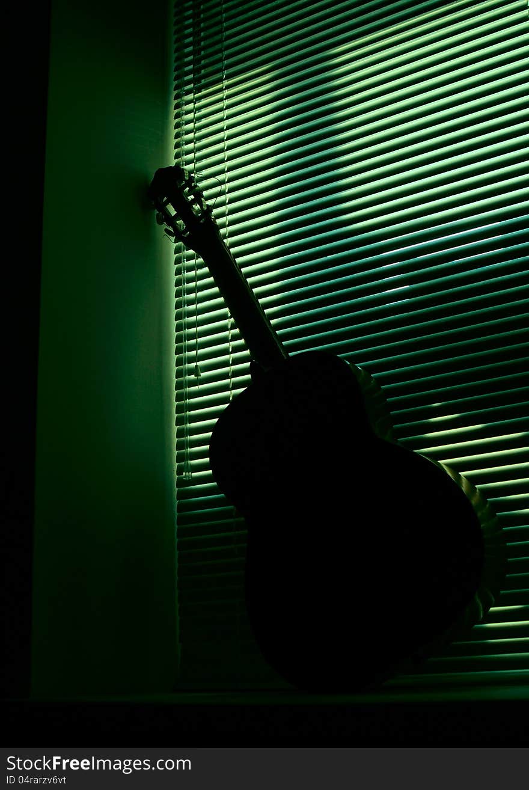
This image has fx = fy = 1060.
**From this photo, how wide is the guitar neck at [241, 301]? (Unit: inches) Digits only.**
2.2

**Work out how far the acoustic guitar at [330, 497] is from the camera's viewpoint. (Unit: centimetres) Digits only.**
175.9

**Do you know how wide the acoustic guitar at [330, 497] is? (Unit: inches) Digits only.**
12.6

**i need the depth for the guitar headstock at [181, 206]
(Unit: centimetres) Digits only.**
212.1

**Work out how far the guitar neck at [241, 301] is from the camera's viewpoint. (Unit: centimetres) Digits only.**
203.4

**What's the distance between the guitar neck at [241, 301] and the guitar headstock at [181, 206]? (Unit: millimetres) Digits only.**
247

